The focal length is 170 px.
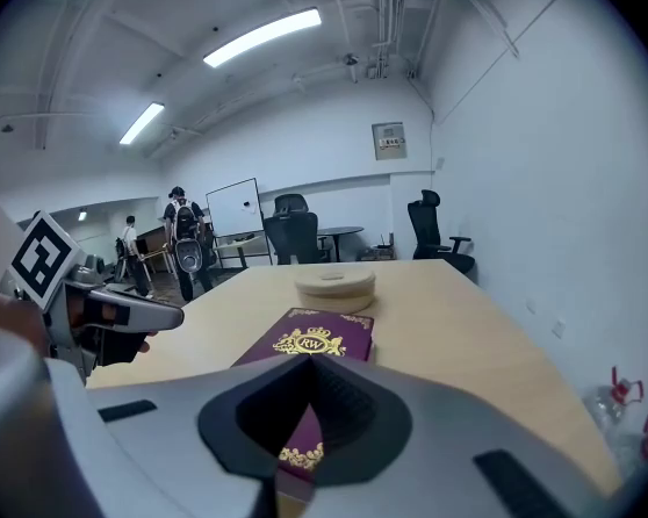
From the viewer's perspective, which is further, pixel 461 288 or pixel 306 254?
pixel 306 254

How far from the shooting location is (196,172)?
2.954 m

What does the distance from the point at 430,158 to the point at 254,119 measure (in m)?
2.878

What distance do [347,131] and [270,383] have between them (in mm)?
2989

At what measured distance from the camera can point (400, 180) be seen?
237.5cm

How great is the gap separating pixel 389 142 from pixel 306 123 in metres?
1.295

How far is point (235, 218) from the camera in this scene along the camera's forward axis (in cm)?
289.4

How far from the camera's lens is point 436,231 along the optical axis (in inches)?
69.76

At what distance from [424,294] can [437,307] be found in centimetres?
7.1

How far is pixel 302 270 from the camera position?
809 mm

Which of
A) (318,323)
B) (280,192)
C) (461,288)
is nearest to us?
(318,323)

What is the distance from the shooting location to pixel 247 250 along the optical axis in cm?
312.5

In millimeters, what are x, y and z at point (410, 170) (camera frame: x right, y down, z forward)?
(1254, -1286, 2276)

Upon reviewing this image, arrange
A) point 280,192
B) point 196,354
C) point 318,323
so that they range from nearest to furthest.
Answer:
1. point 318,323
2. point 196,354
3. point 280,192

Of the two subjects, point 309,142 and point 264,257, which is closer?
point 309,142

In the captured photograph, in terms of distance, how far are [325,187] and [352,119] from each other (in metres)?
1.127

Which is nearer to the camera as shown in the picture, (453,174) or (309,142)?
(453,174)

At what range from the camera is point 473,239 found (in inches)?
61.01

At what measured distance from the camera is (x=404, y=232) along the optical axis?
2.552 meters

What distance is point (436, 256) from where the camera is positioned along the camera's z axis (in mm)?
1710

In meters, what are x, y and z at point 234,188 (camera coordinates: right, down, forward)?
(-1.553, -1.247, 2.736)

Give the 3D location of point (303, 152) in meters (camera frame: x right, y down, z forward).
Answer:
(-0.300, -1.670, 2.515)

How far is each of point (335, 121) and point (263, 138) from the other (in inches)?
47.89
